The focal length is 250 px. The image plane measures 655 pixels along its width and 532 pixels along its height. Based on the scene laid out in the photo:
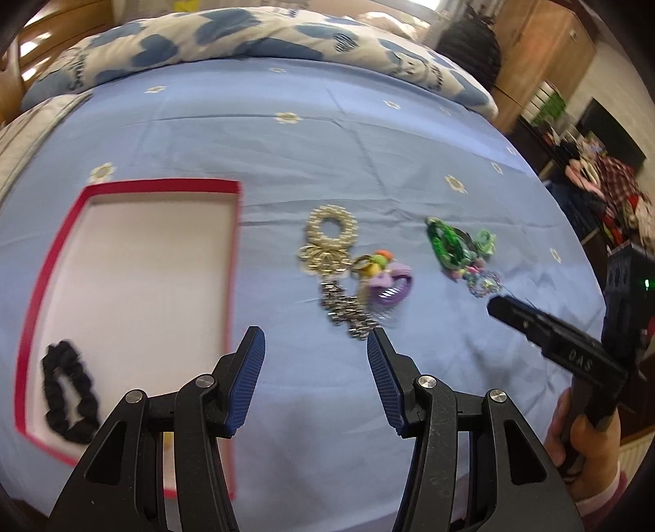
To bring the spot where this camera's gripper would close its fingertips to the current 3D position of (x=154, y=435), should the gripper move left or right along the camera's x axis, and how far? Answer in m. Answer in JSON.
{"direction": "left", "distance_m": 0.055}

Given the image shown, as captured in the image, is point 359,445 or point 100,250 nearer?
point 359,445

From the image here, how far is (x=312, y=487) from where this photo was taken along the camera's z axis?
0.135m

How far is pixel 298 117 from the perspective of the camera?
39.6 centimetres

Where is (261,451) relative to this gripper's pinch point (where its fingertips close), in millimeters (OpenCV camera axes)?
(-39, 97, 15)

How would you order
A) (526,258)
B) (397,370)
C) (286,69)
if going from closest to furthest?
(397,370)
(526,258)
(286,69)

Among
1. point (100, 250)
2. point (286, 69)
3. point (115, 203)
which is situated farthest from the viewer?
point (286, 69)

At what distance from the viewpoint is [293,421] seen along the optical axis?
16.4 centimetres

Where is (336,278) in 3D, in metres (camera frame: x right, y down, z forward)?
(0.020, 0.009, 0.243)

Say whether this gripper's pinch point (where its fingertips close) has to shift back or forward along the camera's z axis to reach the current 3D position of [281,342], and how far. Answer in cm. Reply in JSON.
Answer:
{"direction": "forward", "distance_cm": 6.8}

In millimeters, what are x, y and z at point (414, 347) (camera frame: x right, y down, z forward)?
(93, 74, 220)

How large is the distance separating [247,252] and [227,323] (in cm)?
7.5

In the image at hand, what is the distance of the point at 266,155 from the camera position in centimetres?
32.1

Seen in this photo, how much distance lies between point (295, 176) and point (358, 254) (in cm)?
13.4

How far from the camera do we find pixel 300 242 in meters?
0.259

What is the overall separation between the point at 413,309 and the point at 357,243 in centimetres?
9.4

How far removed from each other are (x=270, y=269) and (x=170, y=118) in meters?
0.353

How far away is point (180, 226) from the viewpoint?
0.234 meters

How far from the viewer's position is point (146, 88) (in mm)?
385

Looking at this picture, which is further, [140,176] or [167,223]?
[140,176]

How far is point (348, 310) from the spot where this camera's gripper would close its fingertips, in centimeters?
9.8

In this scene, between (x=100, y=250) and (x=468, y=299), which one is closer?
(x=100, y=250)

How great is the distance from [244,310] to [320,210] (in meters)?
0.139

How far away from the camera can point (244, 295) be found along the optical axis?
0.214 metres

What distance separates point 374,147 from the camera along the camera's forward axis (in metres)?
0.393

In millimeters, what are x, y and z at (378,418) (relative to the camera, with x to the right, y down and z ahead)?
(51, 121, 176)

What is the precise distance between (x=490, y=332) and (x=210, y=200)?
1.198ft
